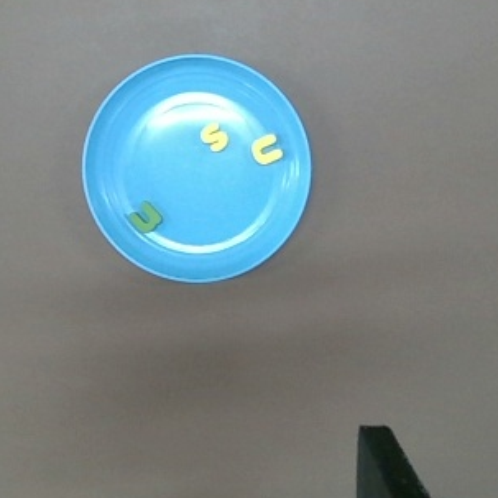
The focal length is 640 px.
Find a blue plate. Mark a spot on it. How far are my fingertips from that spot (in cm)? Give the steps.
Where the fingertips would meet: at (172, 440), depth ≈ 16.4 cm
Blue plate: at (207, 240), depth ≈ 57.5 cm
Forward = object depth - fingertip depth = 57.5 - 16.4 = 41.1 cm
Right of the fingertips ≈ 0.6 cm
Down from the fingertips ≈ -2.5 cm
Straight-line distance = √(forward² + right² + down²) = √(41.1² + 0.6² + (-2.5)²) = 41.2 cm
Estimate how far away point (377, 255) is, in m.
0.58
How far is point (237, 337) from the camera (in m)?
0.59
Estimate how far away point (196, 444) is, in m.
0.61
